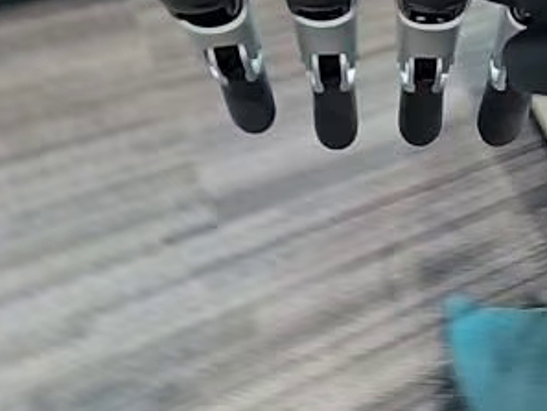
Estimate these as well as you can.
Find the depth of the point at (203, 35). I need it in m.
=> Around 0.144 m.
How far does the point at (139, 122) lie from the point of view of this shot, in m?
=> Around 0.689 m.
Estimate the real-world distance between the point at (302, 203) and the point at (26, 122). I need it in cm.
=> Around 29.6 cm.
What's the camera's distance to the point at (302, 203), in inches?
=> Around 25.7 in.
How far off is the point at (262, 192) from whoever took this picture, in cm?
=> Around 65.9 cm.
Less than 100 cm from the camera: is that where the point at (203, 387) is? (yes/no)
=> Yes.
